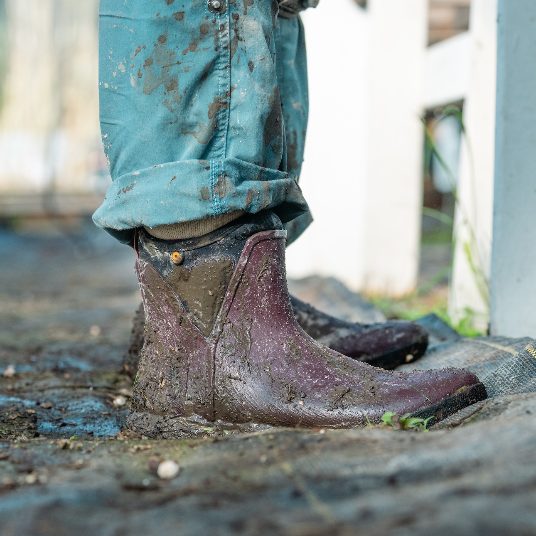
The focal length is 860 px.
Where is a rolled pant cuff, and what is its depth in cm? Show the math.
Position in the image: (194, 195)
Edges: (93, 214), (297, 185)
Size in pixels = √((297 − 93)² + (214 − 185)²) = 206 px
True size ≈ 16.1 cm
Depth = focal length × true size ÷ size in pixels = 860 × 16.1 ÷ 206 = 67.2 cm
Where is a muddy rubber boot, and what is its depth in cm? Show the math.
Position in the image: (255, 347)
Edges: (143, 301), (451, 414)
Size in pixels = √((451 − 143)² + (414 − 301)²) = 328 px
True size ≈ 26.5 cm
Depth = focal length × true size ÷ size in pixels = 860 × 26.5 ÷ 328 = 69.5 cm
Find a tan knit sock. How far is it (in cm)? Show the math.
Position in the image: (192, 227)
Edges: (150, 234), (243, 213)
Size in pixels = √((243 − 150)² + (234 − 213)²) = 95 px
True size ≈ 7.7 cm
Depth = focal length × true size ÷ size in pixels = 860 × 7.7 ÷ 95 = 69.7 cm
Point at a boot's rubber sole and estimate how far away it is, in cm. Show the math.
Position in the image: (224, 428)
Edges: (130, 428), (486, 396)
Size in pixels = √((486 − 130)² + (428 − 396)²) = 357 px
True size ≈ 28.7 cm
Depth = focal length × true size ÷ size in pixels = 860 × 28.7 ÷ 357 = 69.1 cm
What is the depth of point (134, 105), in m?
0.684
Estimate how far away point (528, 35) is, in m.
0.845
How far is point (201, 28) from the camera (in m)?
0.667
